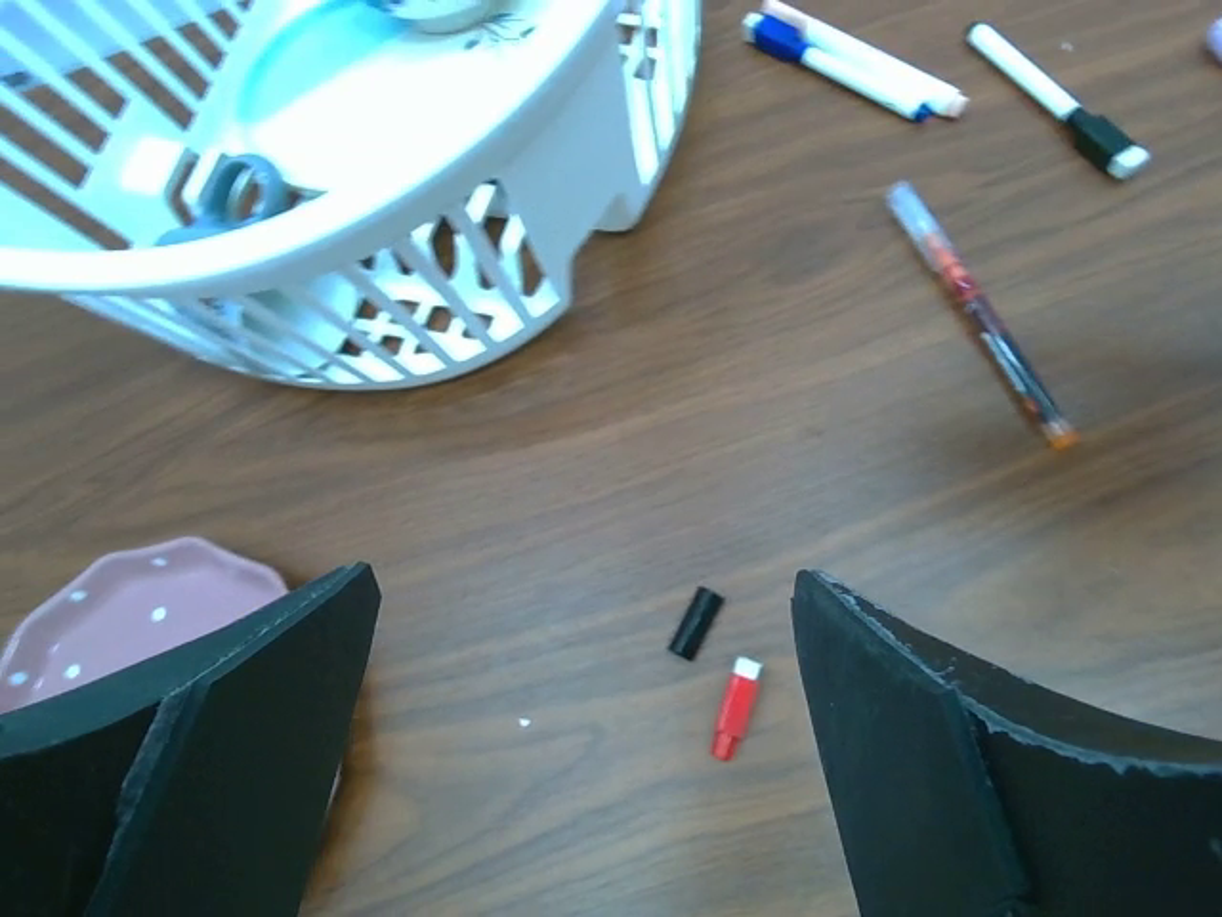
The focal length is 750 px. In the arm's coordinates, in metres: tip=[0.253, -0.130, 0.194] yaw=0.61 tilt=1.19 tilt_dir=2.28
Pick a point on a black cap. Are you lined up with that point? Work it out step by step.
Black cap: pixel (707, 602)
Spot straight below the gripper: (691, 659)
Gap right in the image ≈ 0.007 m
Gap up in the image ≈ 0.023 m
Image right, in the arm's axes = (cos(yaw), sin(yaw)) = (cos(0.61), sin(0.61)) = (0.820, 0.573)
Image up, in the arm's axes = (-sin(yaw), cos(yaw)) = (-0.573, 0.820)
Move = gap right × image right + gap up × image up = 0.007 × (0.820, 0.573) + 0.023 × (-0.573, 0.820) = (-0.007, 0.023) m
Target = tip + move = (0.253, -0.130) + (-0.007, 0.023) = (0.246, -0.107) m
Distance to move = √((-0.007)² + 0.023²) = 0.024 m
Lined up (within 0.02 m)? 0.024 ≥ 0.02, so no
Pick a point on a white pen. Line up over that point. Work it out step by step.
White pen: pixel (774, 37)
Spot straight below the gripper: (691, 659)
Gap right in the image ≈ 0.055 m
Gap up in the image ≈ 0.314 m
Image right, in the arm's axes = (cos(yaw), sin(yaw)) = (cos(0.61), sin(0.61)) = (0.820, 0.573)
Image up, in the arm's axes = (-sin(yaw), cos(yaw)) = (-0.573, 0.820)
Move = gap right × image right + gap up × image up = 0.055 × (0.820, 0.573) + 0.314 × (-0.573, 0.820) = (-0.135, 0.289) m
Target = tip + move = (0.253, -0.130) + (-0.135, 0.289) = (0.118, 0.159) m
Distance to move = √((-0.135)² + 0.289²) = 0.319 m
Already lined up (within 0.02 m)? 0.319 ≥ 0.02, so no
